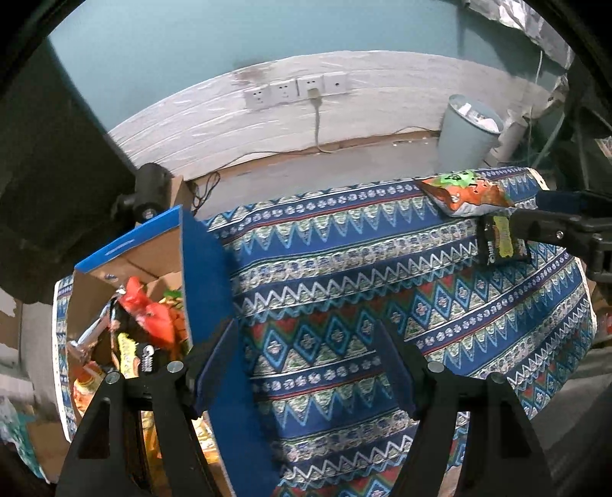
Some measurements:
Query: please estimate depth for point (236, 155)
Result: Looks like 31.9 inches.
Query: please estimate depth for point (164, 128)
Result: Looks like 24.0 inches.
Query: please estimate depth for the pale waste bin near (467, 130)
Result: Looks like 22.0 inches.
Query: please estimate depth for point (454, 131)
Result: Looks like 24.1 inches.
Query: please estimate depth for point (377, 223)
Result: Looks like 11.8 inches.
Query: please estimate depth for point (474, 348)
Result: Looks like 8.9 inches.
